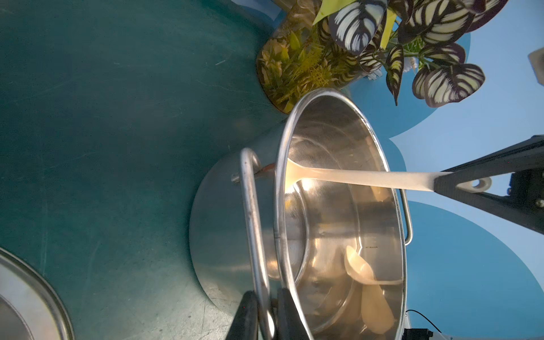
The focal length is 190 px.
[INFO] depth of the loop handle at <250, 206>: 10.9 cm.
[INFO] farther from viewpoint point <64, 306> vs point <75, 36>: Point <75, 36>.
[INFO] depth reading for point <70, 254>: 16.5 cm.
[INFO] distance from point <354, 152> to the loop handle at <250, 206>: 21.6 cm.
